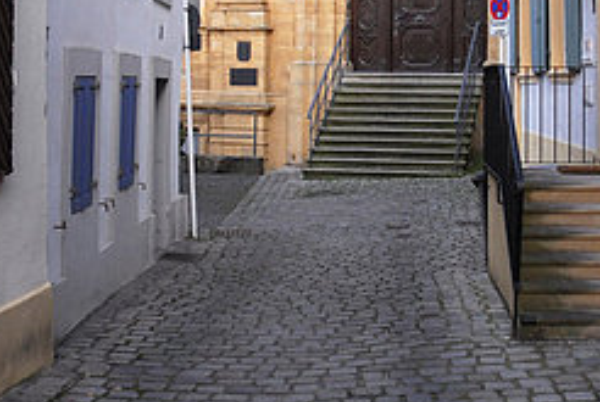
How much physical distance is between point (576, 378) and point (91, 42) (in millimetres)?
4448

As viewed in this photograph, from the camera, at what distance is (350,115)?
17463mm

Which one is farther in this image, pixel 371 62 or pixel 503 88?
pixel 371 62

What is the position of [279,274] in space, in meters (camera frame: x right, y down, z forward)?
(-0.18, 0.65, 9.37)

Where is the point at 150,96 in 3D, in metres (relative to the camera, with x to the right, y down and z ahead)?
(-1.49, -1.06, 10.21)

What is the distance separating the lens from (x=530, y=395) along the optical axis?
18.1 feet

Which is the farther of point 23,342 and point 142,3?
point 142,3

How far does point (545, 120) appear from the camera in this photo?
1159 centimetres

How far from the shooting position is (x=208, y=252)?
10.7 metres

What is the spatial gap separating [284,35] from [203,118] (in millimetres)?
2201

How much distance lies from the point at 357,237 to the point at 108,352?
185 inches

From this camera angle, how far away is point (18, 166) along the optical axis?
19.6ft

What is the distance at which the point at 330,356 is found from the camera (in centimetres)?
653

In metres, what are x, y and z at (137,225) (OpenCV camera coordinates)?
(-1.48, 0.21, 9.53)

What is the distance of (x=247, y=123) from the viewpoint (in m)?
19.1

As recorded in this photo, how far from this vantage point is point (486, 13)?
18.5 meters

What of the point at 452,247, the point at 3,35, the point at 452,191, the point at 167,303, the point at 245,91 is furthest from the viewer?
the point at 245,91

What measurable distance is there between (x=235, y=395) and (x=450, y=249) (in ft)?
15.9

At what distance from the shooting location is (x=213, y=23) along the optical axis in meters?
19.3

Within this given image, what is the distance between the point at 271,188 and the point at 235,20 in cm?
476

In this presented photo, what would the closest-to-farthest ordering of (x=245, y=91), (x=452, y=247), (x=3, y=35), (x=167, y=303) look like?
(x=3, y=35), (x=167, y=303), (x=452, y=247), (x=245, y=91)

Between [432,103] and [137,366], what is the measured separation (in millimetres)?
11826

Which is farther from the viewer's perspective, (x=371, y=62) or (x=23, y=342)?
(x=371, y=62)
